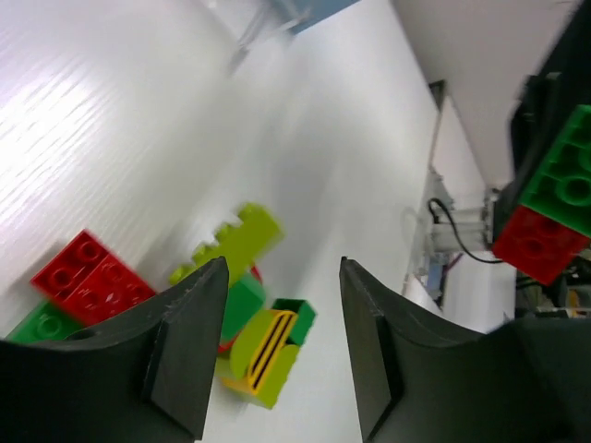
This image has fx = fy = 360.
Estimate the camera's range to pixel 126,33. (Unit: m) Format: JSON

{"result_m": 0.223}

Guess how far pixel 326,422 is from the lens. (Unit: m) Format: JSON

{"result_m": 0.333}

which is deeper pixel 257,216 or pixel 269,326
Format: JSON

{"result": "pixel 269,326"}

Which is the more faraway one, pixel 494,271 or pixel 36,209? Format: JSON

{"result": "pixel 494,271"}

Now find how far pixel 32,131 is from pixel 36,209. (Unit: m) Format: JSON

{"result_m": 0.039}

